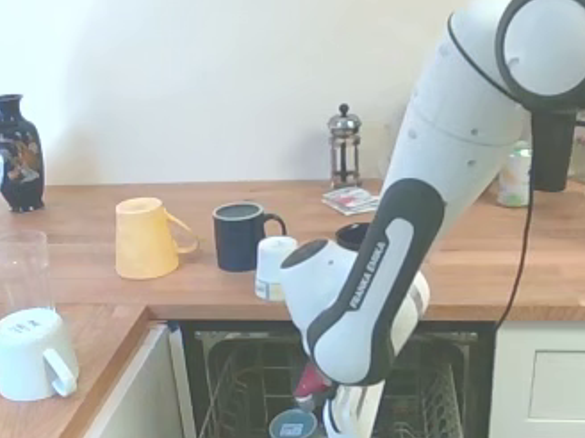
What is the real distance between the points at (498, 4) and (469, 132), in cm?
11.0
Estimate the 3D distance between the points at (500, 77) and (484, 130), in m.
0.05
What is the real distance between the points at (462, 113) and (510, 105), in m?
0.04
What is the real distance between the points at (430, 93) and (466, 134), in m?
0.05
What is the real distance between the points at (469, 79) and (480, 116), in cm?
3.5
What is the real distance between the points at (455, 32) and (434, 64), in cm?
3.5
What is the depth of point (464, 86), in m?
0.62
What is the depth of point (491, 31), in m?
0.59
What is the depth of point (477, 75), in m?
0.61
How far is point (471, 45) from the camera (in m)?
0.60
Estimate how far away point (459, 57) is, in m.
0.61
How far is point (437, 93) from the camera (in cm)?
63.7
